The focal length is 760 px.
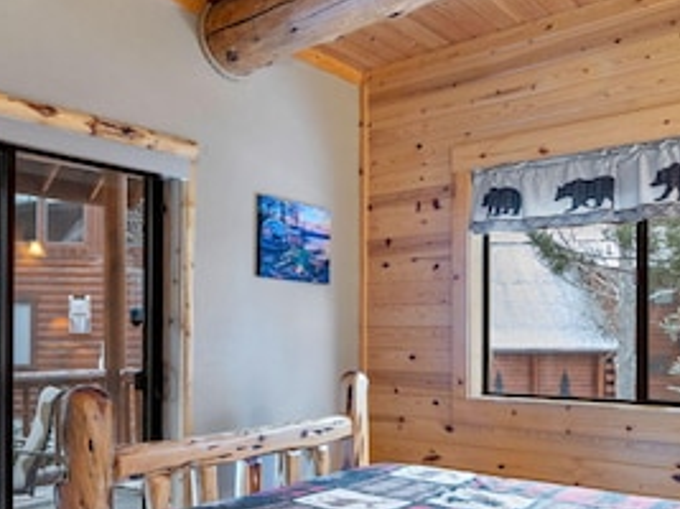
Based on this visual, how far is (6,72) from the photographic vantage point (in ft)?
8.72

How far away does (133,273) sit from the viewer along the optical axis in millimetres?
3325

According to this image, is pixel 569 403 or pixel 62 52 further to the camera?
pixel 569 403

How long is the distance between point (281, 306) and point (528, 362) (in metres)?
1.28

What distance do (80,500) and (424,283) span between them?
2539mm

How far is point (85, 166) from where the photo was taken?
3095 mm

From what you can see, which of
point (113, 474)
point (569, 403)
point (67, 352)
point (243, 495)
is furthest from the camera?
point (569, 403)

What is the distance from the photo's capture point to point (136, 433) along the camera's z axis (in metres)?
3.29

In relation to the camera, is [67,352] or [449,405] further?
[449,405]

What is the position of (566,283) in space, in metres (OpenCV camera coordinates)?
(1.09, 0.17, 4.00)

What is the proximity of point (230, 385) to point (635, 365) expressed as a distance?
1.87m

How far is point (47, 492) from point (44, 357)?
63 centimetres

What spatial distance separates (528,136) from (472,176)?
0.33 metres

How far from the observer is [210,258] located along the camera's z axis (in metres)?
3.47

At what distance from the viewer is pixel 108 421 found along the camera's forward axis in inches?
82.6

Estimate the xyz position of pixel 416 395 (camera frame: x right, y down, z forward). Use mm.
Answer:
(393, 776, 4151)

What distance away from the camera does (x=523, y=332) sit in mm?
4055

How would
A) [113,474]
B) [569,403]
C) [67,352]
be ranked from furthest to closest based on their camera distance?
[569,403] → [67,352] → [113,474]

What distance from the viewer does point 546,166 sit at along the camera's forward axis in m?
3.89

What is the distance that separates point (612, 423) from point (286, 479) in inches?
63.8

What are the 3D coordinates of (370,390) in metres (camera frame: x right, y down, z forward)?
(0.16, 0.79, 4.34)

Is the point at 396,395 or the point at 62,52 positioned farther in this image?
the point at 396,395

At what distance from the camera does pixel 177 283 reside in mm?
3308
